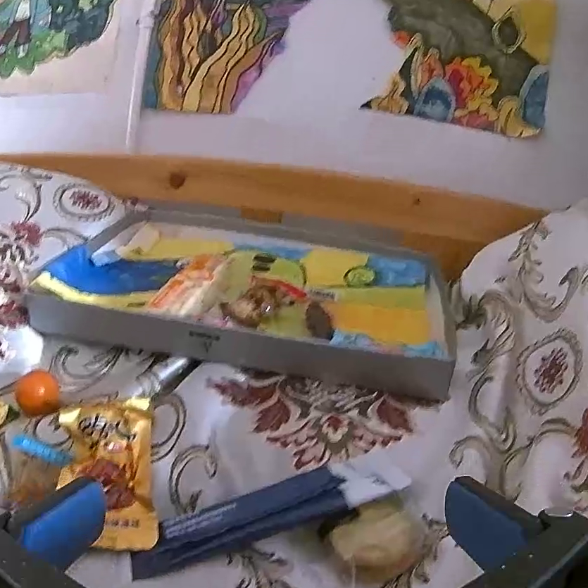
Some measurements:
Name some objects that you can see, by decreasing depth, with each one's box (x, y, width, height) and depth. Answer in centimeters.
gray shallow box: [25, 208, 430, 192]; 36.6 cm
orange fruit: [15, 370, 46, 47]; 35.9 cm
brown snack packet: [58, 397, 101, 154]; 31.2 cm
dark blue long packet: [131, 458, 279, 122]; 29.7 cm
beige round packaged food: [327, 496, 98, 86]; 26.8 cm

